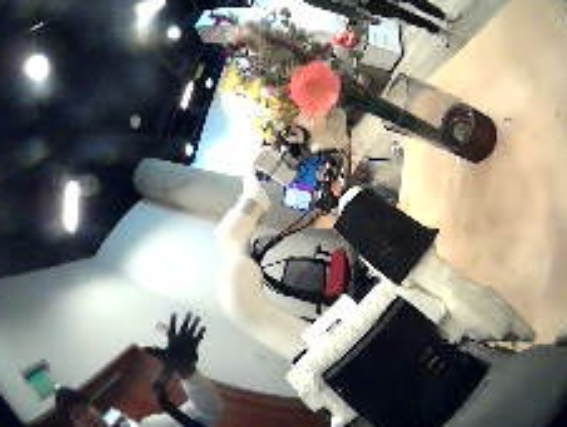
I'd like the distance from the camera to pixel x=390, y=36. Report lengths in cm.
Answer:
164.0 cm
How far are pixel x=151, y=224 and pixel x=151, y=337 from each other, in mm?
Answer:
1659 mm
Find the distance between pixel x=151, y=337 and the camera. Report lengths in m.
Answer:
1.293 m
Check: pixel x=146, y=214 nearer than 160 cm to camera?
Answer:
No
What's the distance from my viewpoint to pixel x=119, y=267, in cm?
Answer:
179.8 cm
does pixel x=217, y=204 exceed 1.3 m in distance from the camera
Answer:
Yes
